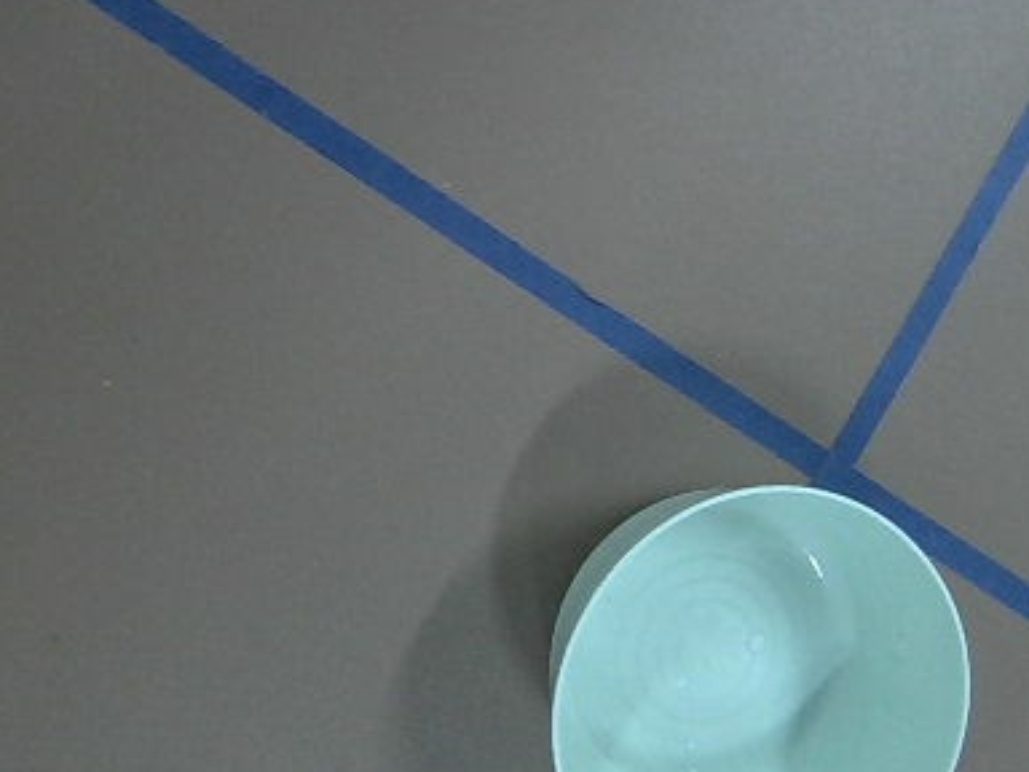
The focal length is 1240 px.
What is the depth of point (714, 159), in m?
0.369
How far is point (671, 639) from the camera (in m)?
0.373
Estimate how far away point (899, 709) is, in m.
0.365
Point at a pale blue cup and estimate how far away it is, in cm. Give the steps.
Pixel: (765, 668)
Endpoints: (553, 696), (968, 696)
Span in the image = 968 - 553 = 415 px
True span ~ 11.7 cm
Distance from the camera = focal length * true span / span in the image = 1240 * 11.7 / 415 = 35.0 cm
